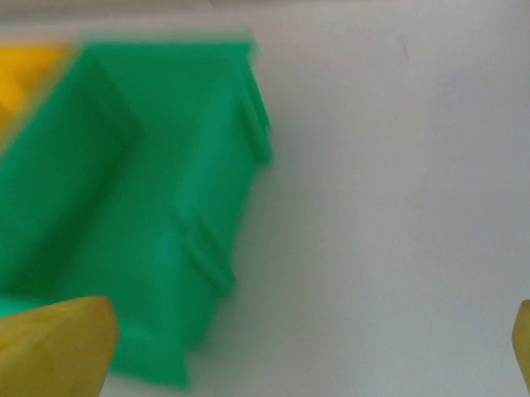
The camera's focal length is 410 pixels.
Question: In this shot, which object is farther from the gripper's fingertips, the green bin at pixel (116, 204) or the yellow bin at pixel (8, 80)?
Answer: yellow bin

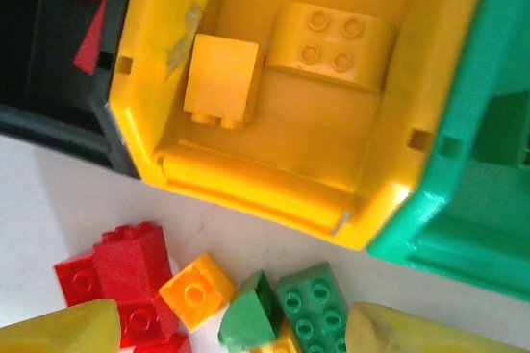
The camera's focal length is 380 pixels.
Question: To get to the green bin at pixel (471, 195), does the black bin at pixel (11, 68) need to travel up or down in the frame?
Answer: down

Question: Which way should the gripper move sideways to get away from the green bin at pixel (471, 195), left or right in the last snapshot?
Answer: left

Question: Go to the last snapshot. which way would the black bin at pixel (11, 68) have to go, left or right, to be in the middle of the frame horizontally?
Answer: right

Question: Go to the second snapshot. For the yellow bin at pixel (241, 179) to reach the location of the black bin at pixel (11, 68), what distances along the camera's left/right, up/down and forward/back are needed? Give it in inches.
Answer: 5.6 left / 2.8 up / 2.2 forward

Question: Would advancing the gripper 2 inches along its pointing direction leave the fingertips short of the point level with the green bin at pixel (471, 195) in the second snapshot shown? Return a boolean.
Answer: true

